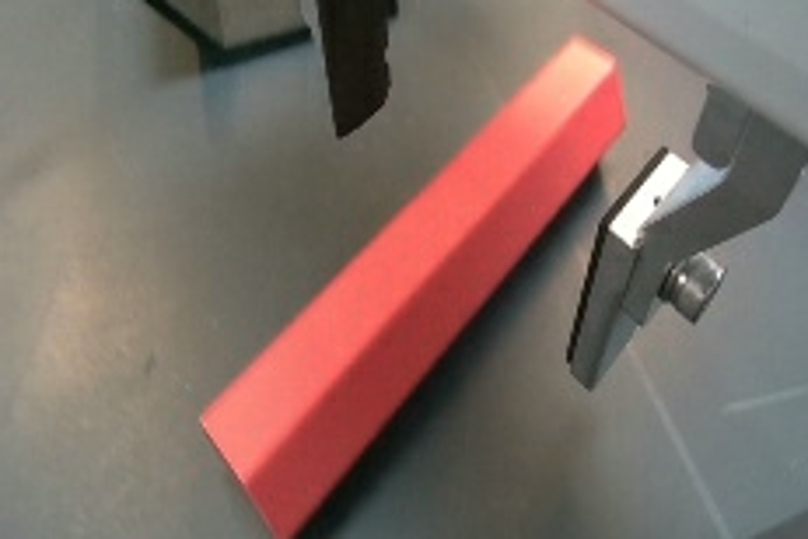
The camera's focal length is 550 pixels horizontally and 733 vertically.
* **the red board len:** 0.148 meters
